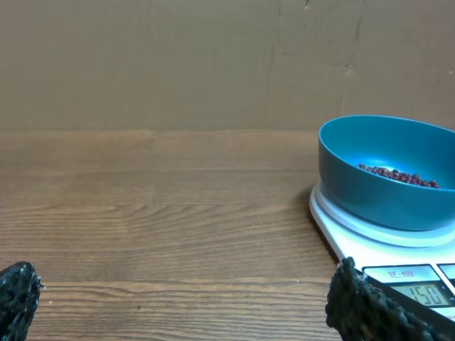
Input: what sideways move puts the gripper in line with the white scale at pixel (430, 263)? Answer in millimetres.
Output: 228 mm right.
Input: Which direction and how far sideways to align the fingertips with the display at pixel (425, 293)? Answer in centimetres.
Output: 20.5 cm right.
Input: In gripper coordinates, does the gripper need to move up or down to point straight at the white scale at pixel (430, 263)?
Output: Down.
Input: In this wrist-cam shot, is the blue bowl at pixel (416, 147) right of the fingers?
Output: Yep.
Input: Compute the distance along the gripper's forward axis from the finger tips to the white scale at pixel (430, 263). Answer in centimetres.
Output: Approximately 14.9 cm.
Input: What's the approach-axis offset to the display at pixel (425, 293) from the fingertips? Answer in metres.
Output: Approximately 0.120 m.
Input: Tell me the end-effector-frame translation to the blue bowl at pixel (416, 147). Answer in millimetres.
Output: 280 mm right, 66 mm down, 280 mm forward.
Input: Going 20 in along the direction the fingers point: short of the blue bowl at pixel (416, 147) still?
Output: Nope.
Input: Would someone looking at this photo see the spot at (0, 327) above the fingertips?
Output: Nope.
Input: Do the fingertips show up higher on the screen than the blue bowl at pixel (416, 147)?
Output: Nope.
